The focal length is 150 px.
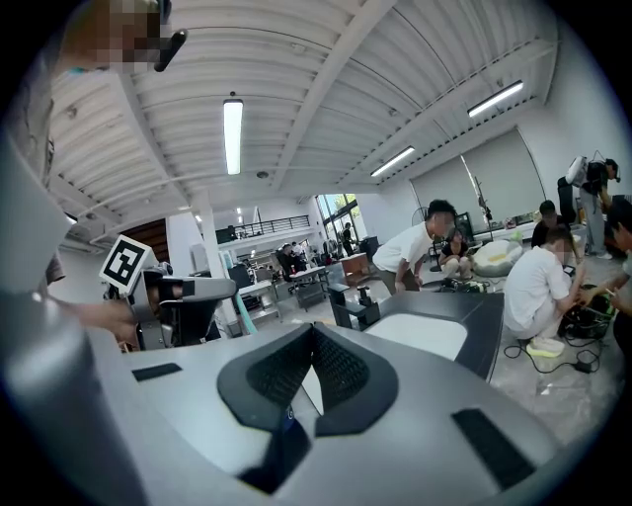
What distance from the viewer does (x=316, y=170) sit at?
3.161 metres

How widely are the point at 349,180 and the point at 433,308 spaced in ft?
13.390

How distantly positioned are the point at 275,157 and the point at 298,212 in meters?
2.341

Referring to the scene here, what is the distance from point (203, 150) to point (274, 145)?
3.515ft

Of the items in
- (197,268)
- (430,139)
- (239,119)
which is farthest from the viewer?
(197,268)

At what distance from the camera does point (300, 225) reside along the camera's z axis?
4.602 meters

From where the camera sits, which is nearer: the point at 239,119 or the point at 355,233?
the point at 239,119

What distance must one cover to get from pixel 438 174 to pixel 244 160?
4.729 metres

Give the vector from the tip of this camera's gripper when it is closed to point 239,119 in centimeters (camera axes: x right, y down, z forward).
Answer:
(-77.5, -136.7, 100.4)

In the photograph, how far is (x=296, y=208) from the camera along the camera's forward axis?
462.6 centimetres

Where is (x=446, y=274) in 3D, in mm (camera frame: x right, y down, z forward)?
(2149, 405, 2005)

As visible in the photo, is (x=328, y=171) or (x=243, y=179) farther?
(x=328, y=171)

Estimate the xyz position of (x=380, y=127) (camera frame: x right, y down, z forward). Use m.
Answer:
(1.130, -2.176, 2.109)

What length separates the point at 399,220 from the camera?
4442 mm

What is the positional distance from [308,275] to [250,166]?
2.373 m

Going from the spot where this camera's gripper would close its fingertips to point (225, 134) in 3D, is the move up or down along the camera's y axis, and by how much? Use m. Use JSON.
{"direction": "up", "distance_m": 1.302}

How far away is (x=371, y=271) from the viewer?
12.848ft

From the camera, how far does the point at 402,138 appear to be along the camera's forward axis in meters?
2.262

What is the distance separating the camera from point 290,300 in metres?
3.639

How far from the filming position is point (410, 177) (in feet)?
12.412

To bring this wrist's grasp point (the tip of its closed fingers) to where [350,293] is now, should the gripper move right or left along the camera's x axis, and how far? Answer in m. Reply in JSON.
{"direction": "right", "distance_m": 0.754}

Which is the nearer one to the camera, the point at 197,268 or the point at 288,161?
the point at 288,161

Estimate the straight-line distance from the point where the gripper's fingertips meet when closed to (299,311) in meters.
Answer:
3.055

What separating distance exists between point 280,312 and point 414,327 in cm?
305.6

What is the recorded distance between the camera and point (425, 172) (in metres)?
3.416

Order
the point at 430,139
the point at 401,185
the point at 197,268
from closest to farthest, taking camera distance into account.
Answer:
the point at 430,139 < the point at 197,268 < the point at 401,185

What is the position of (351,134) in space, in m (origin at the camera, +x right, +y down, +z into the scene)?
(0.594, -2.027, 2.219)
